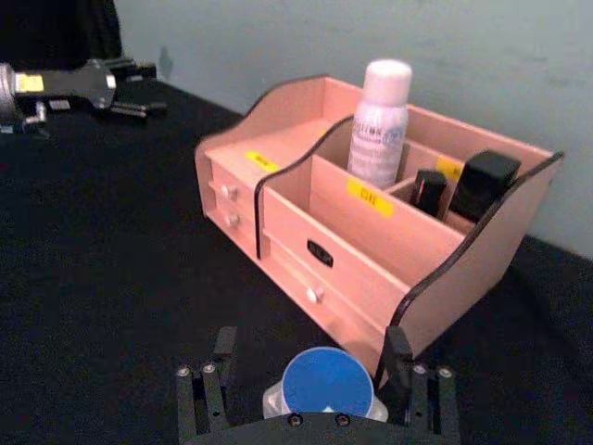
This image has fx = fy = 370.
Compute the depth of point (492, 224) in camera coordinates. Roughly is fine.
25 centimetres
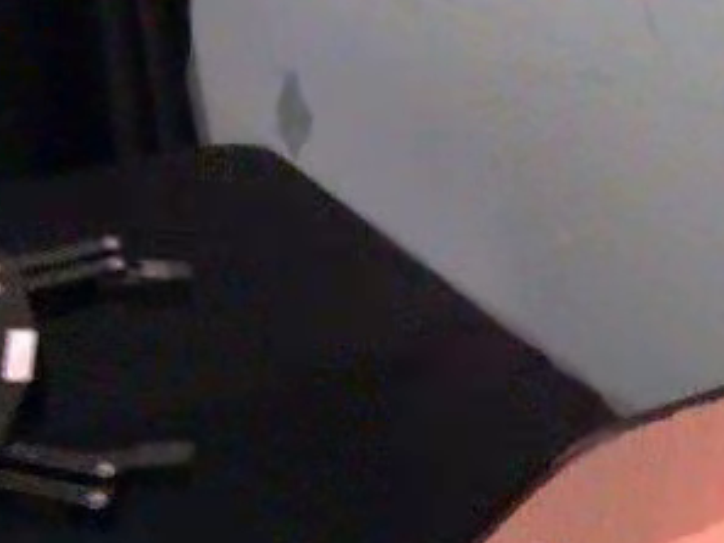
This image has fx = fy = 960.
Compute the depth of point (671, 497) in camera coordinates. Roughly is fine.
30 centimetres
